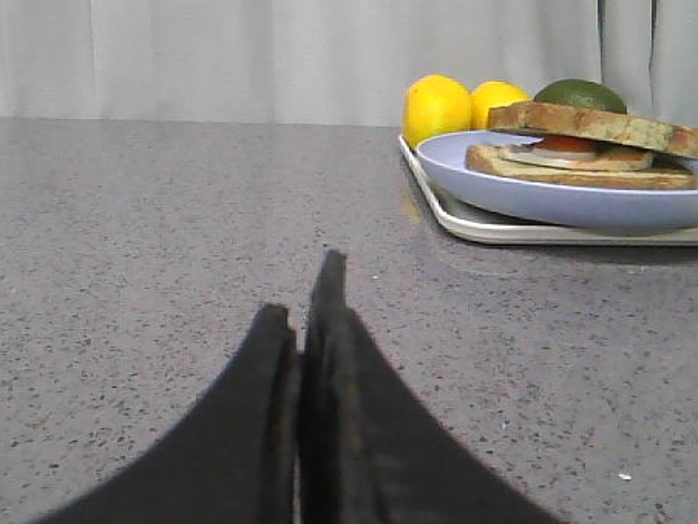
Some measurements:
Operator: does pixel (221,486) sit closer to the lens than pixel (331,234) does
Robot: yes
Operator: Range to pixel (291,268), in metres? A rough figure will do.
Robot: 0.43
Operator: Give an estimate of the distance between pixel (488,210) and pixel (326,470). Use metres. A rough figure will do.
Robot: 0.40
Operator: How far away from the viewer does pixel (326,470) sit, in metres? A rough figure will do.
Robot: 0.09
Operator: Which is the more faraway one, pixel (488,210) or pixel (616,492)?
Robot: pixel (488,210)
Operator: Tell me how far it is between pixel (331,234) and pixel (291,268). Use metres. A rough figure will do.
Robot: 0.06
